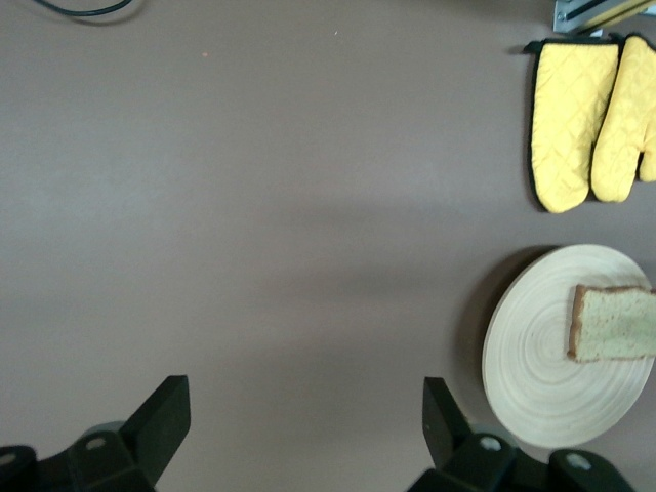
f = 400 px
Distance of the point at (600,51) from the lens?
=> 53.7 centimetres
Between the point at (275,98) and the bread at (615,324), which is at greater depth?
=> The bread at (615,324)
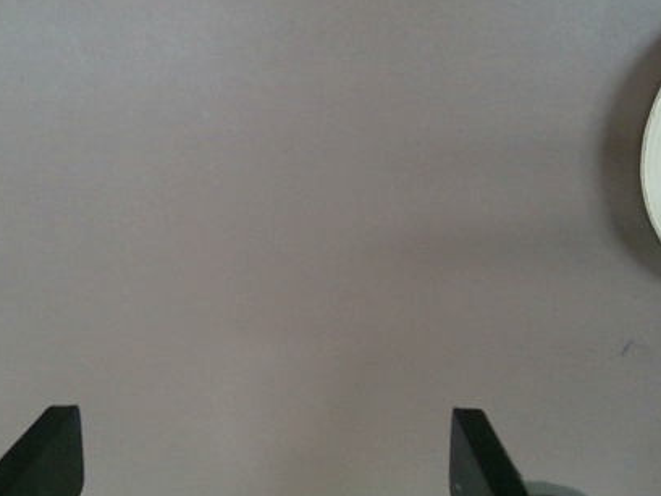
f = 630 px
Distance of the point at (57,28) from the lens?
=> 57.5 centimetres
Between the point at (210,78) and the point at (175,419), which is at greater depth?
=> The point at (175,419)
